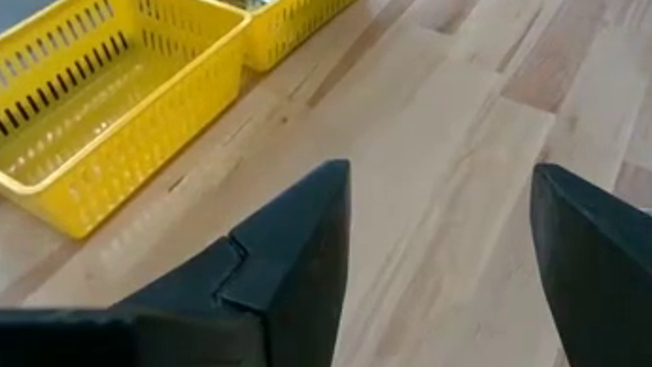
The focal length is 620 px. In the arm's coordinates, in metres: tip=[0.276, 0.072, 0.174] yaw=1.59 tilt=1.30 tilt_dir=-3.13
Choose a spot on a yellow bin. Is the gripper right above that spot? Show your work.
Yellow bin: pixel (67, 108)
Going straight down, the gripper lands: below the picture
Gap right in the picture ~ -0.205 m
Gap up in the picture ~ 0.219 m
Picture right, in the arm's axes = (cos(yaw), sin(yaw)) = (cos(1.59), sin(1.59)) = (-0.019, 1.000)
Picture up, in the arm's axes = (-sin(yaw), cos(yaw)) = (-1.000, -0.019)
Move = gap right * picture right + gap up * picture up = -0.205 * (-0.019, 1.000) + 0.219 * (-1.000, -0.019) = (-0.215, -0.209) m
New position = tip + move = (0.276, 0.072) + (-0.215, -0.209) = (0.061, -0.137) m
Length of the move = sqrt((-0.215)**2 + (-0.209)**2) = 0.300 m
Lined up (within 0.02 m)? 0.300 >= 0.02, so no
